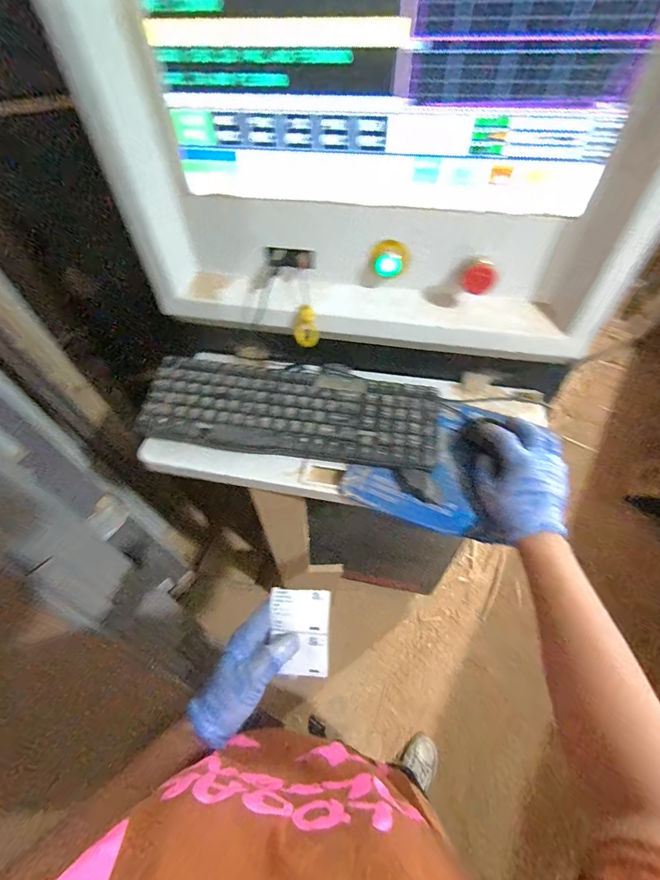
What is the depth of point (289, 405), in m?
0.494
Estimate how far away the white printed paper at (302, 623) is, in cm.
39.7
